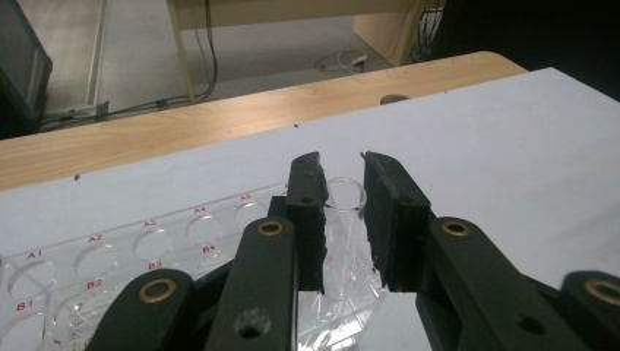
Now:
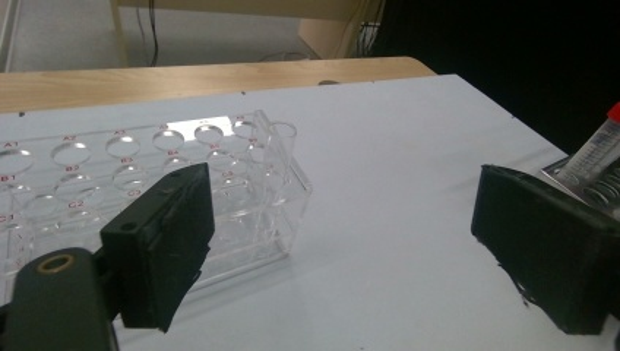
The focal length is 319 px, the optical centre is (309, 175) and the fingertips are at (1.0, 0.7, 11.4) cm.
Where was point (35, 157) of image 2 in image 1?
[58, 268]
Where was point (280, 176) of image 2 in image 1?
[342, 273]
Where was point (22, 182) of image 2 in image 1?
[40, 308]
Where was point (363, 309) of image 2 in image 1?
out of view
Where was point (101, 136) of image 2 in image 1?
[129, 232]
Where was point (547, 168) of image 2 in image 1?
out of view
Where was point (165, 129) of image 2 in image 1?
[202, 213]
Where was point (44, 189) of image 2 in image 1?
[62, 317]
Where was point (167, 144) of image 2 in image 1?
[203, 233]
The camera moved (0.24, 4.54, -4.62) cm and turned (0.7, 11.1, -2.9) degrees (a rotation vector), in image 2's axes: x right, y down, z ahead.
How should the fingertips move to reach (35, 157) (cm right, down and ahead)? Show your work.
Same point in image 1: (58, 268)
Lens distortion: small
Corrected for the turn = (58, 268) rotated by (-0.7, -11.1, 2.9) degrees = (-69, 275)
Shift in y = 275 − 157 = 118 px
Pixels from centre = 275 − 175 = 100 px
Depth = (focal length × move down − pixels from centre × move ahead) / shift = (319 × 4.54 − 100 × (-4.62)) / 118 = (1448.26 − (-462)) / 118 = 1910.26 / 118 = 16.2 cm
Right of the camera ≈ -14.1 cm
Down from the camera ≈ -0.9 cm
Offset = (right, down, depth) − fingertips = (-14.1, -0.9, 16.2) − (1.0, 0.7, 11.4) = (-15.1, -1.6, 4.8) cm
Between the fingers? no
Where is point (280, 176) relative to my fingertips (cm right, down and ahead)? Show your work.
Same point in image 1: (342, 273)
Lens distortion: small
Corrected for the turn = (342, 273) rotated by (-0.7, -11.1, 2.9) degrees = (275, 277)
Shift in y = 277 − 176 = 101 px
Pixels from centre = 277 − 175 = 102 px
Depth = (focal length × move down − pixels from centre × move ahead) / shift = (319 × 4.54 − 102 × (-4.62)) / 101 = (1448.26 − (-471.24)) / 101 = 1919.5 / 101 = 19.0 cm
Right of the camera = (x − centre x) × depth / focal length = (280 − 309) × 19.0 / 319 = -1.7 cm
Down from the camera = (y − centre y) × depth / focal length = (176 − 175) × 19.0 / 319 = 0.1 cm
Offset = (right, down, depth) − fingertips = (-1.7, 0.1, 19.0) − (1.0, 0.7, 11.4) = (-2.7, -0.6, 7.6) cm
Between the fingers? no
